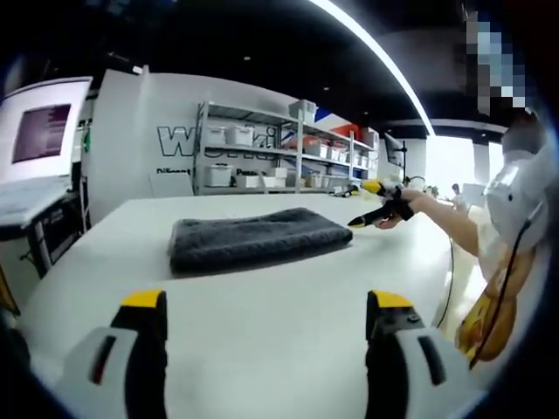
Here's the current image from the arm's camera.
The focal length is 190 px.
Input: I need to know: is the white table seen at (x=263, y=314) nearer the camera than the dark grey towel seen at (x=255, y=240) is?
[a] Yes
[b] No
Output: [a]
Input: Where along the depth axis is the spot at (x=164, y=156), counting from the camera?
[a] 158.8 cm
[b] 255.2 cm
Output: [b]
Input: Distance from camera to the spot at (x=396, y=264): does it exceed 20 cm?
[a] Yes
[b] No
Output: [a]
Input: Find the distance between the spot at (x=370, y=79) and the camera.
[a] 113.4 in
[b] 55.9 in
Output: [a]
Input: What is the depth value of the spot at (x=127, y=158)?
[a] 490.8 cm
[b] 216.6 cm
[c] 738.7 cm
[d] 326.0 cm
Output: [b]
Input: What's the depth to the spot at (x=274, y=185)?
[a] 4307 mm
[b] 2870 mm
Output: [b]
